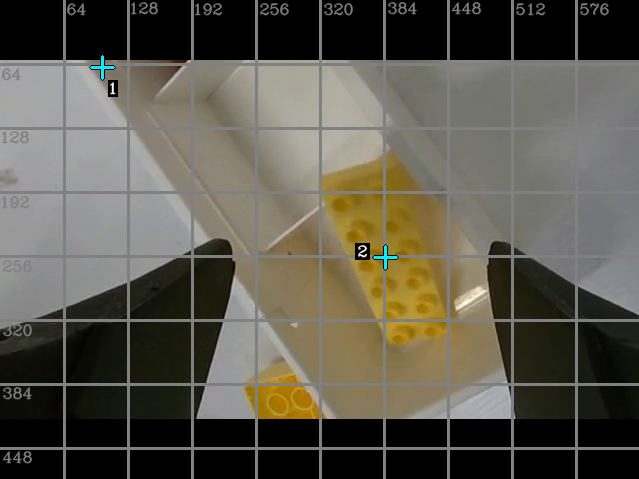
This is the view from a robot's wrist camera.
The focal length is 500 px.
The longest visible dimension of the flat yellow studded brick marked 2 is 84 mm.
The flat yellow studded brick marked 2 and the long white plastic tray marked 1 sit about 150 mm from each other.
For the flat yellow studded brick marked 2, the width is 33 mm.
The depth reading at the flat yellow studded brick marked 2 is 208 mm.
